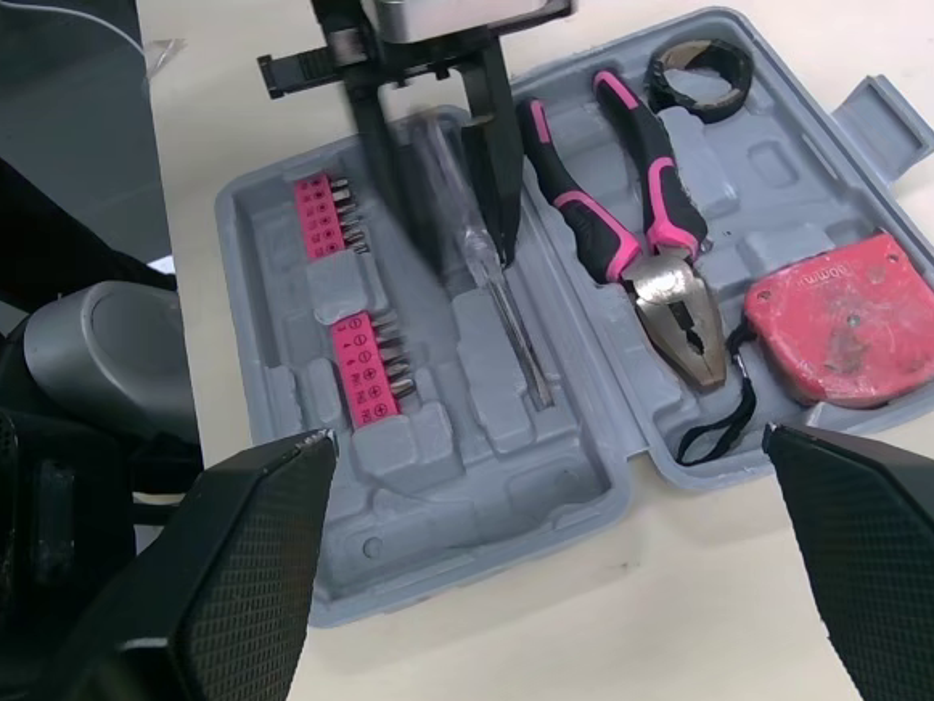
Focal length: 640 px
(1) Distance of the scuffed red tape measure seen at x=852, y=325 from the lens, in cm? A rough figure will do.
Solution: 21 centimeters
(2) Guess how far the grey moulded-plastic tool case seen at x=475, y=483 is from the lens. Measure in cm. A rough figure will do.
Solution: 22 centimeters
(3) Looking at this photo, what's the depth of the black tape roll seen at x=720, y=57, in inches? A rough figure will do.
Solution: 11 inches
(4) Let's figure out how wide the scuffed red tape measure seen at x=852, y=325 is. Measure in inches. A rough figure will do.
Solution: 2 inches
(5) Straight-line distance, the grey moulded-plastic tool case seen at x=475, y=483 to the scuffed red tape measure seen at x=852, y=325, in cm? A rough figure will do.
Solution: 14 centimeters
